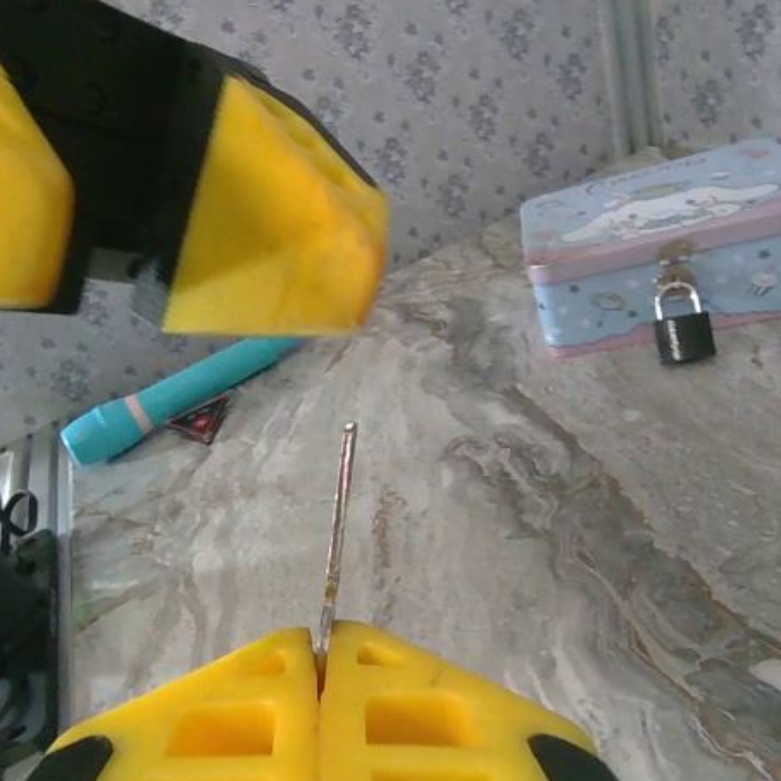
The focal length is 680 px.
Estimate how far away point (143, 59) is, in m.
0.13
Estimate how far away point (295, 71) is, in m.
0.63
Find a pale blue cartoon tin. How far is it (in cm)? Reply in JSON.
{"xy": [745, 204], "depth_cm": 39.1}
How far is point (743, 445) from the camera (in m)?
0.35
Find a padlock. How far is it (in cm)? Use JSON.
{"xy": [683, 337], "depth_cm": 41.5}
